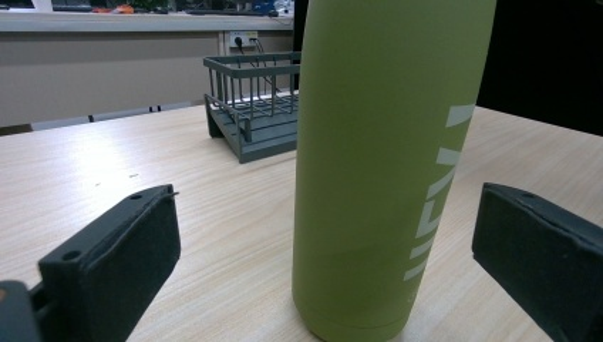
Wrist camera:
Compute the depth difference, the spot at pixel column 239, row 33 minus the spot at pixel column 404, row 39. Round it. 1.57 meters
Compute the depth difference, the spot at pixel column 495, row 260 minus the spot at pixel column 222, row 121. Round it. -0.29 meters
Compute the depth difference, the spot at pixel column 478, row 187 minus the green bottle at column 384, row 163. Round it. 0.22 meters
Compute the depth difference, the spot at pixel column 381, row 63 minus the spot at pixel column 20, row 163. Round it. -0.24 meters
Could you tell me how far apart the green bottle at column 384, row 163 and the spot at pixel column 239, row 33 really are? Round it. 1.76 meters
